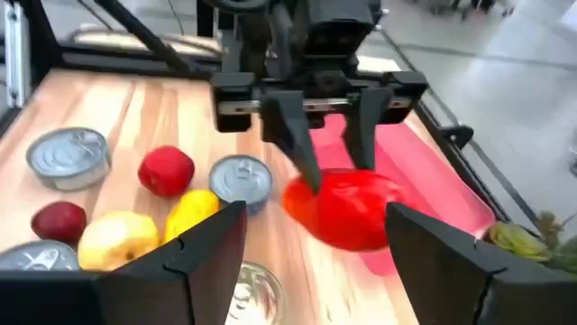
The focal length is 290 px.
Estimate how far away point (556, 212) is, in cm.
185.6
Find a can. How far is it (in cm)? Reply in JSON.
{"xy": [67, 154], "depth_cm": 36.8}
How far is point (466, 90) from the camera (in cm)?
276.3
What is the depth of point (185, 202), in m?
0.34
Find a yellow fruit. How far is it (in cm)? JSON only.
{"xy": [196, 207], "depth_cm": 33.8}
